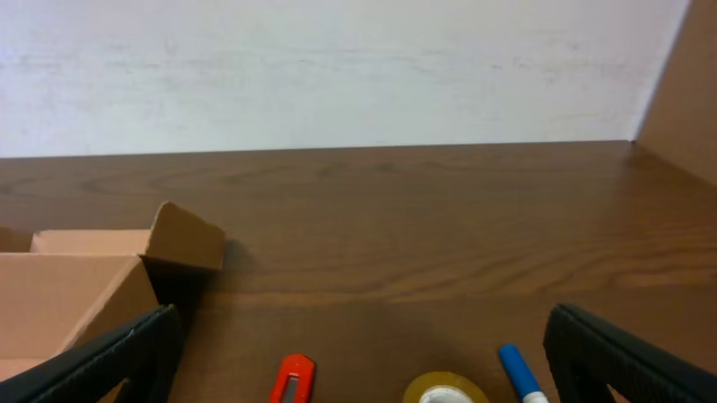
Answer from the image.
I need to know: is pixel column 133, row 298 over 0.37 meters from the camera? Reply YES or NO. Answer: NO
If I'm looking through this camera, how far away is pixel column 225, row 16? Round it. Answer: That's 0.48 meters.
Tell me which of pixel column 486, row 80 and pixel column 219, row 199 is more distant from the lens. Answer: Pixel column 486, row 80 is farther.
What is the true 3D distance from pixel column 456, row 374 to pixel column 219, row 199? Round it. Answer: I get 0.35 meters.
